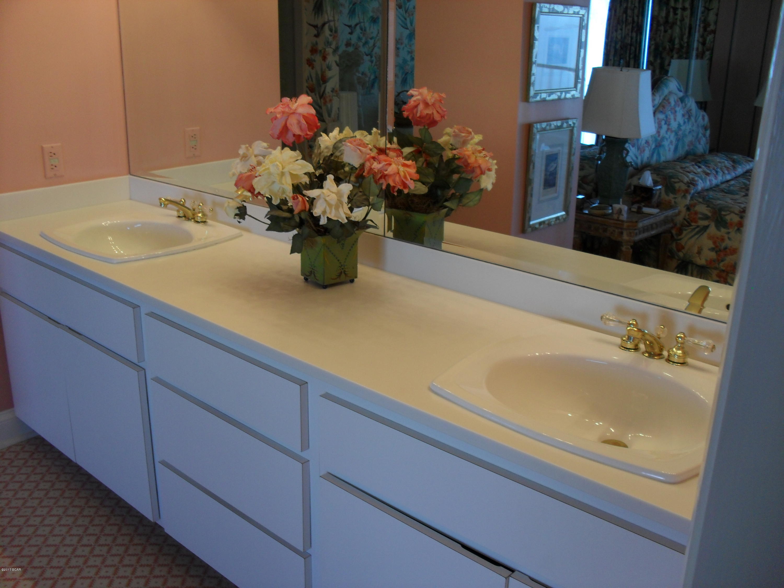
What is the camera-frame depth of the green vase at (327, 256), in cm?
197.5
